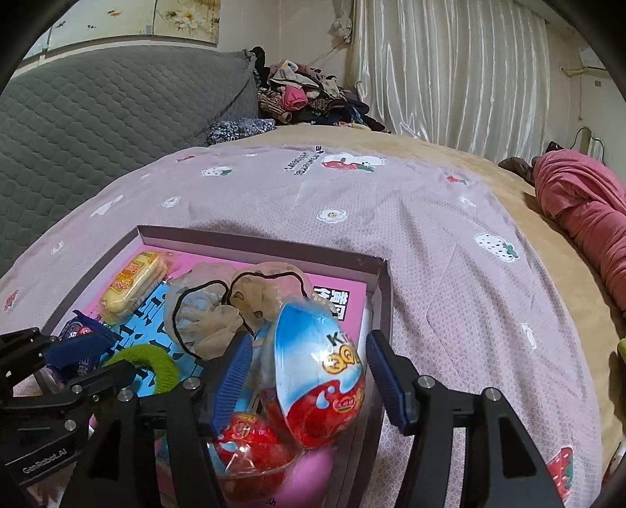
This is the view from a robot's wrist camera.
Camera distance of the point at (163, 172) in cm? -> 48.2 centimeters
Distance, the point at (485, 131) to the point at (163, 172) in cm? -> 262.3 centimeters
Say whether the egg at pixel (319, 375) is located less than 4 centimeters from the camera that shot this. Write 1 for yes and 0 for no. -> 0
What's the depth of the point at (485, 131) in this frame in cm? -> 157.5 centimeters
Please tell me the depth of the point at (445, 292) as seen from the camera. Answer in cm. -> 19.8 centimeters
